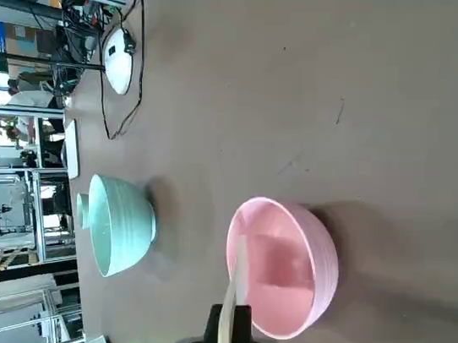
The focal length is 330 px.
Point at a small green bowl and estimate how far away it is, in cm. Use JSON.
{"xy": [122, 217], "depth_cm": 56.4}
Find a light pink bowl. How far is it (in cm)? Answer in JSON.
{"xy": [291, 249], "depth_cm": 31.6}
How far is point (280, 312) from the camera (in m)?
0.295
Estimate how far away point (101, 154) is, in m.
1.002
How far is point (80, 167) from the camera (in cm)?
133.6
